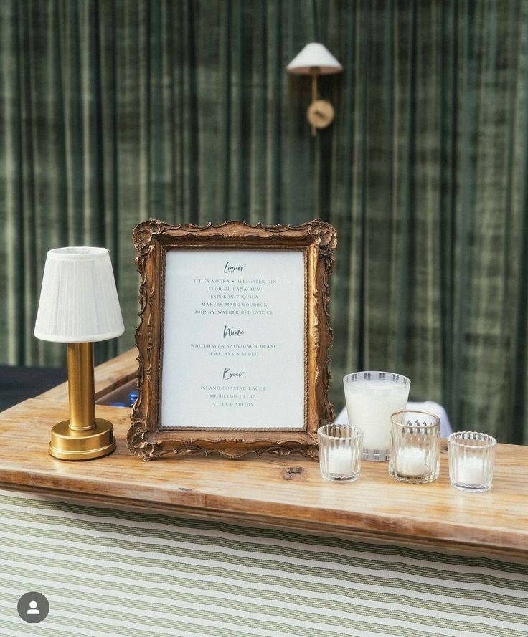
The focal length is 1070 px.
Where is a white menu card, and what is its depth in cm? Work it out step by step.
Position in the image: (234, 339)
Edges: (231, 428), (237, 249)
Apparent size = sqrt((237 - 231)^2 + (428 - 249)^2) = 179 px
Real size ≈ 24.9 cm
Distance = focal length * real size / apparent size = 1070 * 24.9 / 179 = 148.8 cm
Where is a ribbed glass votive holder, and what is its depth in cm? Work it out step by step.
Position in the image: (414, 446)
Edges: (414, 411), (415, 484)
Apparent size = sqrt((415 - 414)^2 + (484 - 411)^2) = 73 px
Real size ≈ 9.5 cm
Distance = focal length * real size / apparent size = 1070 * 9.5 / 73 = 139.2 cm
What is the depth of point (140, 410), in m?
1.469
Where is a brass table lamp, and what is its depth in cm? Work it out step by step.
Position in the image: (79, 327)
Edges: (77, 247), (82, 459)
Apparent size = sqrt((82 - 77)^2 + (459 - 247)^2) = 212 px
Real size ≈ 28.8 cm
Distance = focal length * real size / apparent size = 1070 * 28.8 / 212 = 145.4 cm
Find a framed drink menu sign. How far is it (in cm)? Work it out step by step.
Position in the image: (233, 337)
Edges: (216, 453), (246, 223)
Apparent size = sqrt((246 - 216)^2 + (453 - 223)^2) = 232 px
Real size ≈ 32.1 cm
Distance = focal length * real size / apparent size = 1070 * 32.1 / 232 = 148.0 cm
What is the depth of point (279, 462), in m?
1.483
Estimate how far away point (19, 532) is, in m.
1.598
